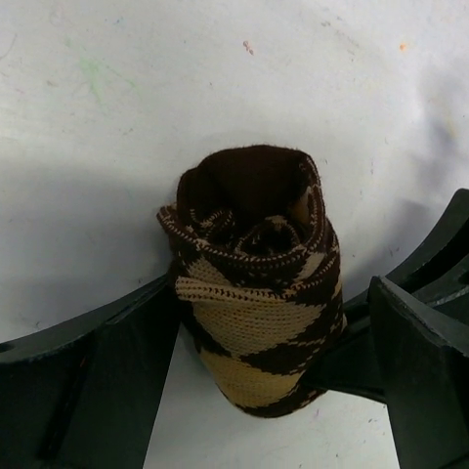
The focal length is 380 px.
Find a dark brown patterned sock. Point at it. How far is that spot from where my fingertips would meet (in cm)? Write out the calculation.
Where the fingertips would meet: pixel (274, 282), depth ≈ 14.9 cm
Dark brown patterned sock: pixel (246, 225), depth ≈ 14.3 cm
Ahead = object depth - fingertip depth = 14.3 - 14.9 = -0.6 cm
Right of the fingertips ≈ -1.0 cm
Down from the fingertips ≈ -2.2 cm
Distance = √(ahead² + right² + down²) = √((-0.6)² + (-1.0)² + (-2.2)²) = 2.5 cm
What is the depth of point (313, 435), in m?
0.214
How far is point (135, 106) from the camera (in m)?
0.137
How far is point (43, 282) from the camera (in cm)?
12.6
